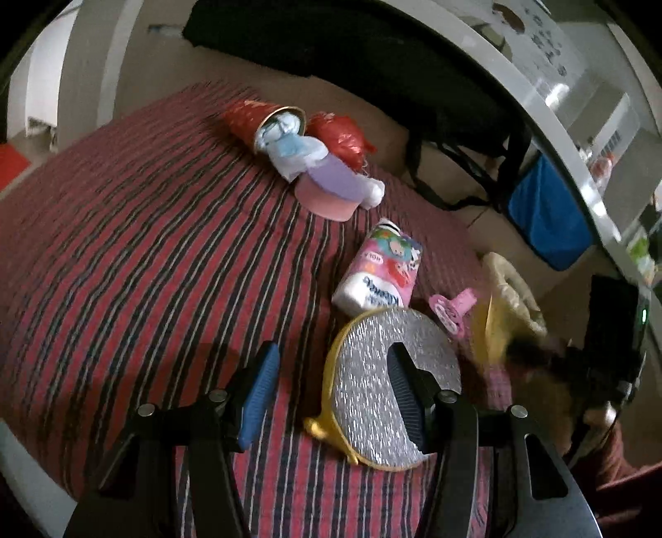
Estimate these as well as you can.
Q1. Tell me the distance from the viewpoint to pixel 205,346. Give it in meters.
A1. Pixel 205,346 sits about 0.120 meters away.

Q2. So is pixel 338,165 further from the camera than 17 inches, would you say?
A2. no

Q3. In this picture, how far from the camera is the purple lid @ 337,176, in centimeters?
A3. Somewhere near 23.8 centimeters.

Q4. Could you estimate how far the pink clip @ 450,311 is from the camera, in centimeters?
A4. That's 22.8 centimeters.

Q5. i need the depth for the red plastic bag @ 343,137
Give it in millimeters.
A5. I'd say 277 millimeters.

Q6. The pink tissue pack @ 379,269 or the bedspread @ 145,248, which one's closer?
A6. The bedspread, by the look of it.

